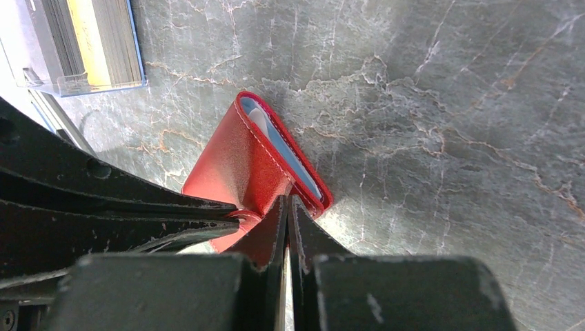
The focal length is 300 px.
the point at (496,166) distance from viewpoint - 10.0 centimeters
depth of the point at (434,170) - 11.4 centimeters
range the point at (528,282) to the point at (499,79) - 7.1 centimeters
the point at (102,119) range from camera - 36.4 centimeters
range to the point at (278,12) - 14.1 centimeters
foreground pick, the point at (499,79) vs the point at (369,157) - The point at (499,79)
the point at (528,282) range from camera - 10.3 centimeters
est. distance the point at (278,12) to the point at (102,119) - 31.8 centimeters
